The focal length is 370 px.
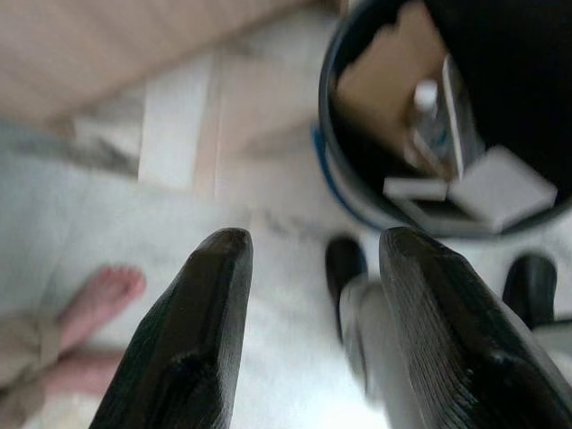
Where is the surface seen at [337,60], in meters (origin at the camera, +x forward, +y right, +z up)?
(0.374, 0.053, 0.159)

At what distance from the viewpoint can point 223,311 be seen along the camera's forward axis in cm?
6.3

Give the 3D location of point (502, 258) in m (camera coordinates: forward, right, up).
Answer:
(0.591, 0.355, -0.072)

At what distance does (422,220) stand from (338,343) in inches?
13.23

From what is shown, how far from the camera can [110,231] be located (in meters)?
0.681

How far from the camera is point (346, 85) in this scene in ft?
1.288

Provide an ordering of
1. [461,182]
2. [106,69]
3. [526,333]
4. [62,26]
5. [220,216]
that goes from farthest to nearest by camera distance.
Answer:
[220,216] → [106,69] → [62,26] → [461,182] → [526,333]

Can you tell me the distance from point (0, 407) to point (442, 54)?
0.787 m

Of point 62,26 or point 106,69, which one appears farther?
point 106,69

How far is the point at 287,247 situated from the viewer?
2.087 feet

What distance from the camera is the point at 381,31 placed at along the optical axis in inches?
15.48

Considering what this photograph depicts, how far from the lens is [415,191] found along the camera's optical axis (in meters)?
0.350

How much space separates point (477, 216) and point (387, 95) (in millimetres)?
184

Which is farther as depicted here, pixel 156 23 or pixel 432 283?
pixel 156 23

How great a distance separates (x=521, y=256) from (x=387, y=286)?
1.985 feet

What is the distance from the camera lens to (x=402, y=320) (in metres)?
0.084

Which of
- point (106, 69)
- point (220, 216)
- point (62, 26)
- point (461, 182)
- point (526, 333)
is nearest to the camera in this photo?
point (526, 333)

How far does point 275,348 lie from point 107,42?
0.521m

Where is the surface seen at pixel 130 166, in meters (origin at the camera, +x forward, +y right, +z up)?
(0.682, -0.289, 0.089)

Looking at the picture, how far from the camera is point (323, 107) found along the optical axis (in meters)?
0.364

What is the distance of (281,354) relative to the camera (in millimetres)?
624

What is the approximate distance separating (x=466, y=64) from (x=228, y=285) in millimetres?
532
